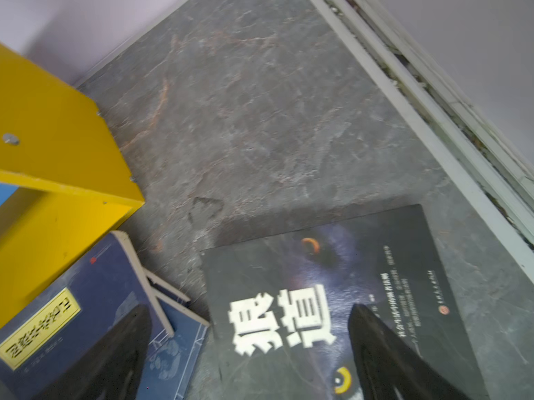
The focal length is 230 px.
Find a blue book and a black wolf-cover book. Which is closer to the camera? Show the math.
Blue book: at (42, 343), depth ≈ 25.7 cm
Black wolf-cover book: at (287, 283), depth ≈ 22.0 cm
Comparison: 22.0 < 25.7
Closer to the camera: black wolf-cover book
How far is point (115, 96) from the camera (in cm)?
36.0
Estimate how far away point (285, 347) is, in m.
0.212
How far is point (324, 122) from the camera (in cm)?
25.9
